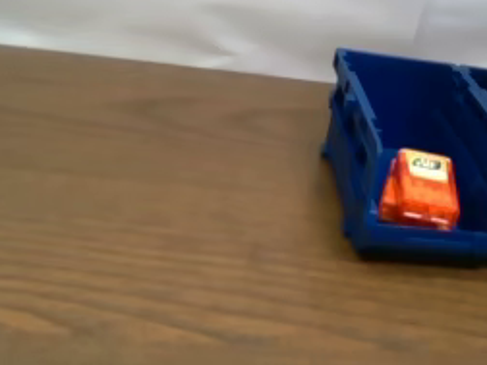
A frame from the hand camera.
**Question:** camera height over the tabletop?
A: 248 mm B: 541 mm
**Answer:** A

